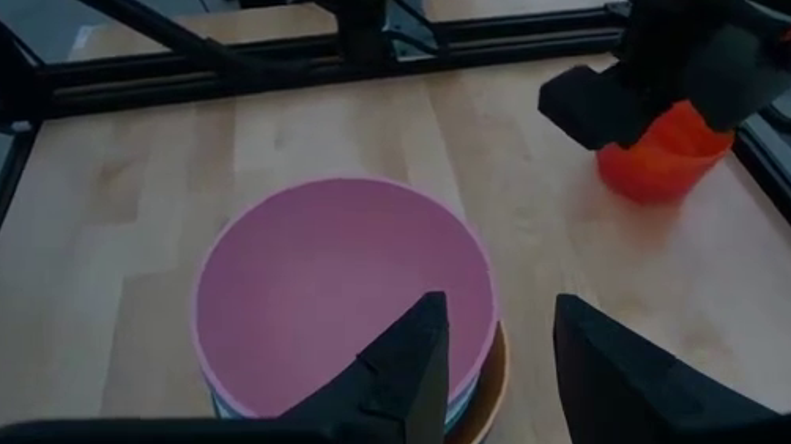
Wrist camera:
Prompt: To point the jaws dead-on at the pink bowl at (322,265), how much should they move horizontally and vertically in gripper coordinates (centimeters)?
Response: 8.8 centimeters left and 7.4 centimeters down

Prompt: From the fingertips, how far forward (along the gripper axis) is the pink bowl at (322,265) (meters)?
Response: 0.189 meters

